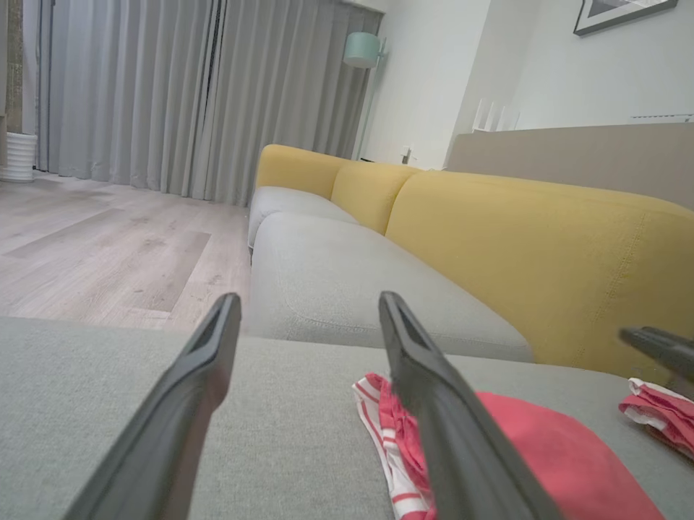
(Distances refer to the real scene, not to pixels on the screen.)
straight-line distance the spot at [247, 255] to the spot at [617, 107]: 1.8 metres
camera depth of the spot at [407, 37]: 2.8 metres
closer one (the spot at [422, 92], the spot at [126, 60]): the spot at [422, 92]
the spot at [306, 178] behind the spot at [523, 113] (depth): 0.9 metres
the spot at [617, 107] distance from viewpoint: 1.4 metres
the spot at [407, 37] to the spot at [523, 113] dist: 1.4 metres
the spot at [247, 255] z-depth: 2.0 metres
